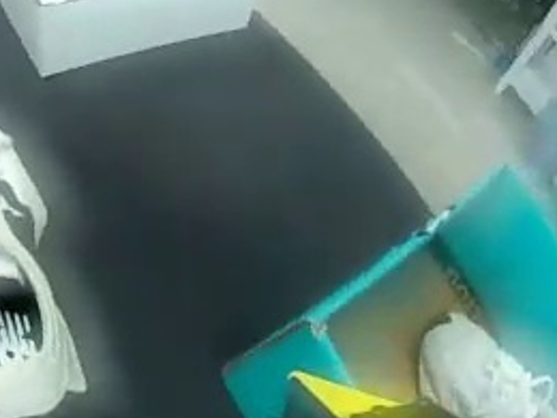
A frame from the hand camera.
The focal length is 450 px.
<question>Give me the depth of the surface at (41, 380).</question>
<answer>~23.2 cm</answer>
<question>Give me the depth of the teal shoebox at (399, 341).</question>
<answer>~42.7 cm</answer>
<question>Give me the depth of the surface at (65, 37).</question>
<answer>~40.6 cm</answer>
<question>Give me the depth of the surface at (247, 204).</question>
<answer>~44.3 cm</answer>
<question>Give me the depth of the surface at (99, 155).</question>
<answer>~40.7 cm</answer>
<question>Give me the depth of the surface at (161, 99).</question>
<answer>~47.0 cm</answer>
